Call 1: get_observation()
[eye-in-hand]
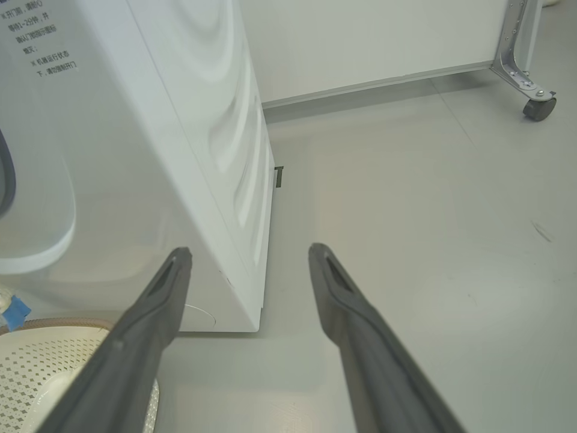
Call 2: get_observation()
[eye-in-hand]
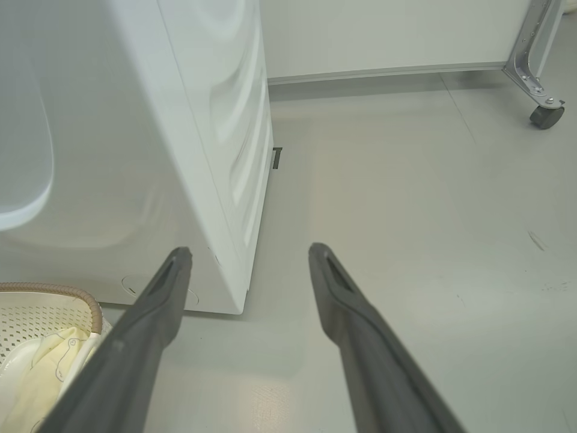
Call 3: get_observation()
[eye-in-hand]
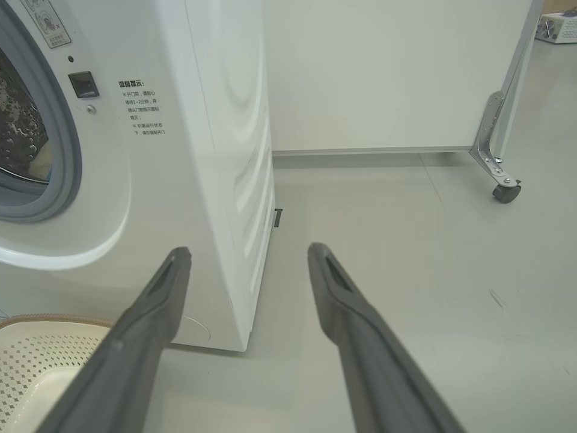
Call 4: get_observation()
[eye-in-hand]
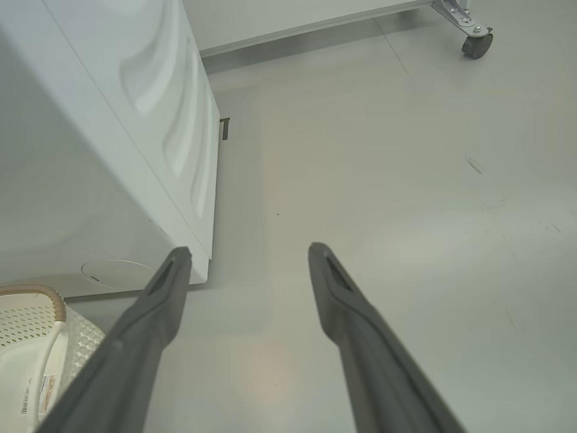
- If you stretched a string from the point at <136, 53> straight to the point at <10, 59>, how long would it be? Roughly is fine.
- It's about 7 inches.
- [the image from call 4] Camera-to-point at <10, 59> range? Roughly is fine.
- Its depth is about 6 inches.
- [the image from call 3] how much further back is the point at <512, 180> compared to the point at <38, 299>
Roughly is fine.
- Just about 14 inches.
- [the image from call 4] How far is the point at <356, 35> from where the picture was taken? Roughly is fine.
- 32 inches or so.
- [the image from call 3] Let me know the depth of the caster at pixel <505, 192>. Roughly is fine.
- Somewhere near 32 inches.
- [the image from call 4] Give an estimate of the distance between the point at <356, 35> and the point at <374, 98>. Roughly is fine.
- Estimated: 11 inches.
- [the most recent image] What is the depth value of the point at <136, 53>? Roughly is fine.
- The depth is 12 inches.
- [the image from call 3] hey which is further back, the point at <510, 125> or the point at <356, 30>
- The farther one is the point at <510, 125>.
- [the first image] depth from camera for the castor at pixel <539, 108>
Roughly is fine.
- About 27 inches.
